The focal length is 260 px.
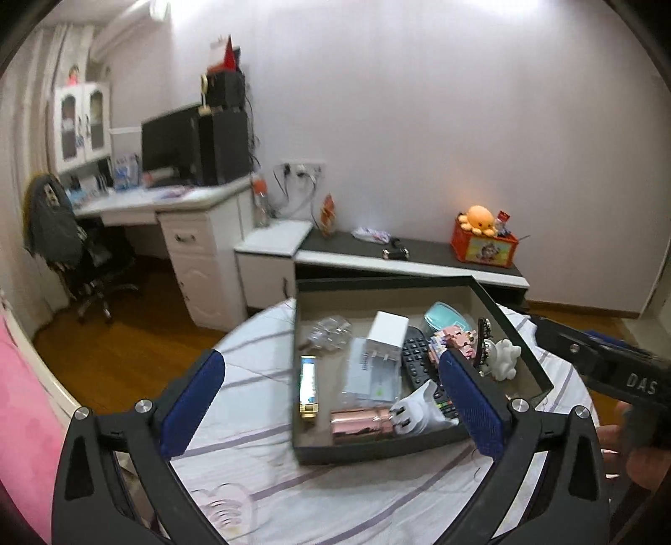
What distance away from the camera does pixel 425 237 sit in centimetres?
138.9

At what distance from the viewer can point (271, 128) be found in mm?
1213

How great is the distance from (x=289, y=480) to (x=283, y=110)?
57.25 inches

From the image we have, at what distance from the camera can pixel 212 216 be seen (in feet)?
3.222

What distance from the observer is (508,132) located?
971 millimetres

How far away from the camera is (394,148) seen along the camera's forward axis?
117.4 centimetres

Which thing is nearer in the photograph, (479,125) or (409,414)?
(409,414)

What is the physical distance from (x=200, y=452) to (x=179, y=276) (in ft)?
3.804

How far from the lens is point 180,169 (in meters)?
1.301

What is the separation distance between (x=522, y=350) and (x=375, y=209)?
1209mm

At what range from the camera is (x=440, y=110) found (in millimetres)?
1013

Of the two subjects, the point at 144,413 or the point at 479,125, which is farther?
the point at 479,125

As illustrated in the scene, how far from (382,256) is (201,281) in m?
0.872

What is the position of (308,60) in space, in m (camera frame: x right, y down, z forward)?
(-0.110, -1.110, 0.980)

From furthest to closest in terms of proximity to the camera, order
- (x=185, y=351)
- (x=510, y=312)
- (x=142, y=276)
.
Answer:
(x=142, y=276)
(x=185, y=351)
(x=510, y=312)

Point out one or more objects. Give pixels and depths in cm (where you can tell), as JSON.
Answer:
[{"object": "rose-gold cylinder", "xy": [361, 424], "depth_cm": 19.2}, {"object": "dark open box", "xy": [378, 451], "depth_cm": 17.7}, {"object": "monitor", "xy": [176, 143], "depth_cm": 116.2}, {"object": "office chair", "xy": [63, 235]}, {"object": "striped bedsheet", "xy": [260, 470], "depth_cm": 18.2}, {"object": "white plug adapter", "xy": [415, 413], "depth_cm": 18.6}]

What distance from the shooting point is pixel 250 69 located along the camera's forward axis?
1.034 metres

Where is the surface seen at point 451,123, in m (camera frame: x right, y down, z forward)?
(0.617, -0.775, 1.038)
